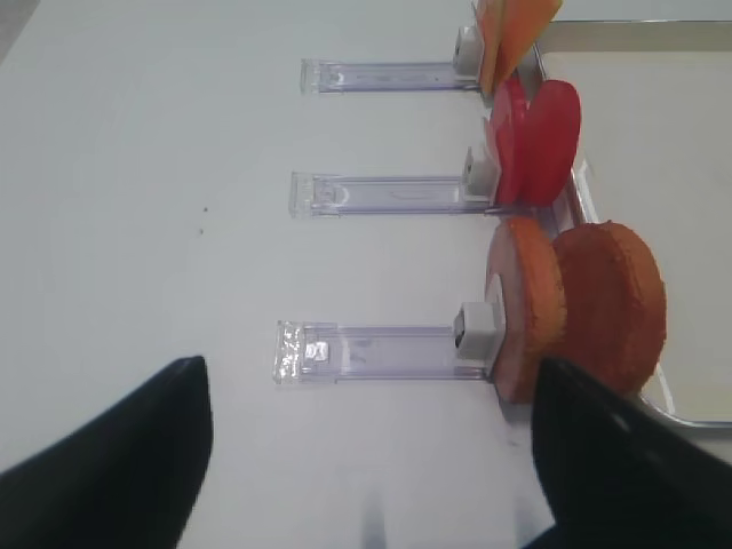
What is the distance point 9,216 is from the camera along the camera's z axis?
16.05 inches

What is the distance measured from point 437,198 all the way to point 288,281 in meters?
0.13

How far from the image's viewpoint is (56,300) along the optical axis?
36.6 centimetres

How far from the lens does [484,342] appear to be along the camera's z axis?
307 millimetres

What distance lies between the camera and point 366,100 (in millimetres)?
477

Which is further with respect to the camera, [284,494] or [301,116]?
[301,116]

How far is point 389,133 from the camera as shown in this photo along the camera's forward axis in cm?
45.4

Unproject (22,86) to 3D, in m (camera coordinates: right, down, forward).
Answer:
(-0.302, -0.143, 0.495)

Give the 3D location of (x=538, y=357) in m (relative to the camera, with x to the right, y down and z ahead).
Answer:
(0.077, 0.049, 0.254)

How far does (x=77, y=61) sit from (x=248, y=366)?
0.36 metres

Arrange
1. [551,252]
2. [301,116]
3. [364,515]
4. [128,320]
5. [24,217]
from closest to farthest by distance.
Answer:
[551,252]
[364,515]
[128,320]
[24,217]
[301,116]

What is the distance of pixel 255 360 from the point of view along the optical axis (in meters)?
0.34

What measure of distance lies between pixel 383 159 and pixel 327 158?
44 mm

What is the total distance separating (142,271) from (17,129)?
19.4 cm

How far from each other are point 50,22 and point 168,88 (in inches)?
6.86

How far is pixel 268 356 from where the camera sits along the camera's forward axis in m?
0.34

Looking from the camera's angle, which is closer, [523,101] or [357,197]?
[523,101]

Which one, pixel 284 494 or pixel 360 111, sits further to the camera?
pixel 360 111

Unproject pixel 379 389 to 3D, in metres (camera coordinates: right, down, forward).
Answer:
(0.007, 0.082, 0.326)

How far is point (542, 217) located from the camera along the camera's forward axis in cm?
39.9

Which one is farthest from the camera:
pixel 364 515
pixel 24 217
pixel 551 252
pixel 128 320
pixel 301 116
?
pixel 301 116

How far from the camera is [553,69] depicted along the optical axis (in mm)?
496

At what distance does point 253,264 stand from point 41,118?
244 mm
